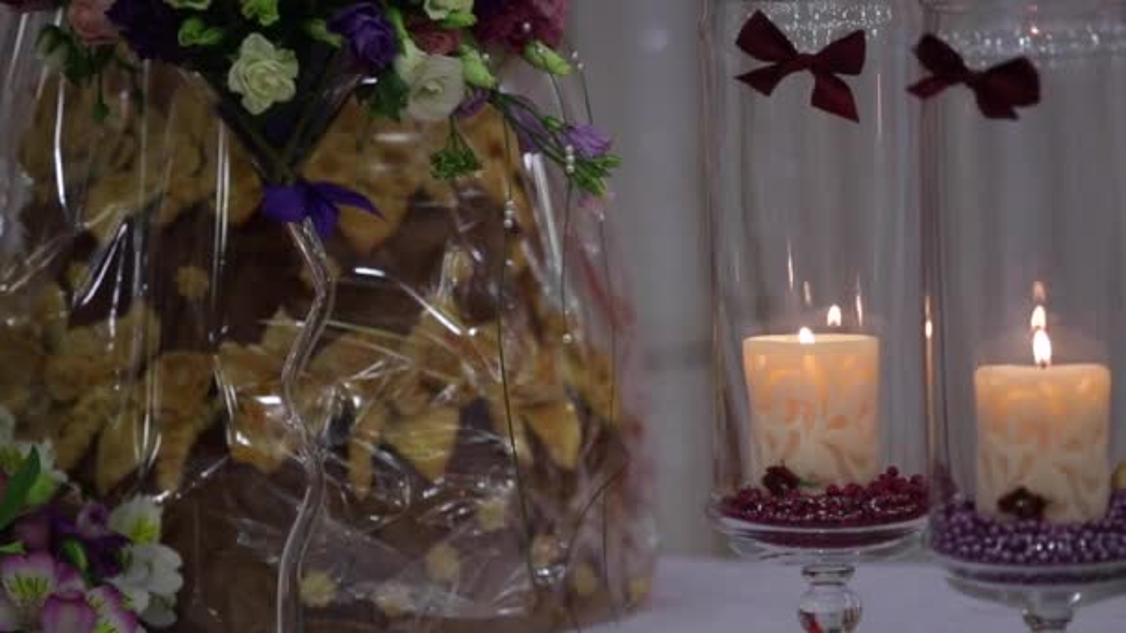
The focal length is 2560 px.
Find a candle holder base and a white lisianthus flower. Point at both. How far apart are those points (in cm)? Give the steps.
Candle holder base: at (819, 541), depth ~ 130.7 cm
White lisianthus flower: at (263, 74), depth ~ 129.1 cm
Difference in the image plane ~ 36.8 cm
Depth difference = 130.7 - 129.1 = 1.6 cm
Total distance = sqrt(difference in the image plane**2 + depth difference**2) = sqrt(36.8**2 + 1.6**2) = 36.8 cm
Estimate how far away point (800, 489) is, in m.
1.324
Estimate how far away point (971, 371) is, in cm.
121.5
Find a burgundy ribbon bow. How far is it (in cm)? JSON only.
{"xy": [797, 62], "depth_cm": 132.8}
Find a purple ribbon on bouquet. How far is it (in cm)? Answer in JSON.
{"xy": [313, 204], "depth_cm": 133.6}
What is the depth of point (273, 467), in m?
1.491
